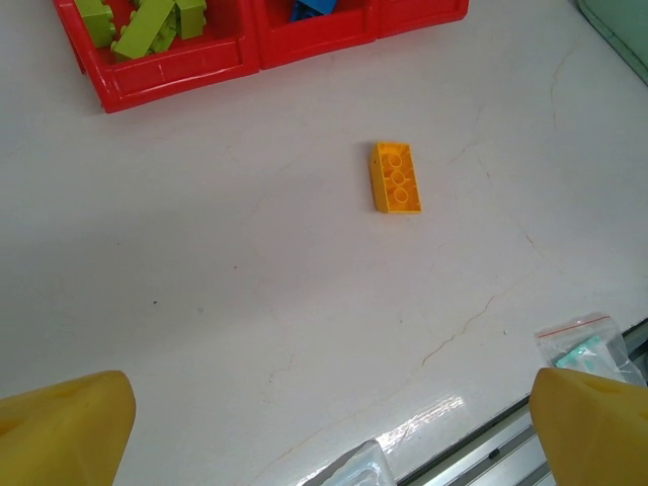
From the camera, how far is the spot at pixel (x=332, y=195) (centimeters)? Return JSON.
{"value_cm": 33.2}
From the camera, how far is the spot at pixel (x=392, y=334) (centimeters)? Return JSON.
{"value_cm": 31.4}
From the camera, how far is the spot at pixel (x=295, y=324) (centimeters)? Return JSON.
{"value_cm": 29.3}
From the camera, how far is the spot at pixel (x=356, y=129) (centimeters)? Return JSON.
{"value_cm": 36.0}
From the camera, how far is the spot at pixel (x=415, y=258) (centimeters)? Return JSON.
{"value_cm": 34.0}
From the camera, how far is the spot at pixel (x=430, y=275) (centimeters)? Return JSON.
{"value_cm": 34.0}
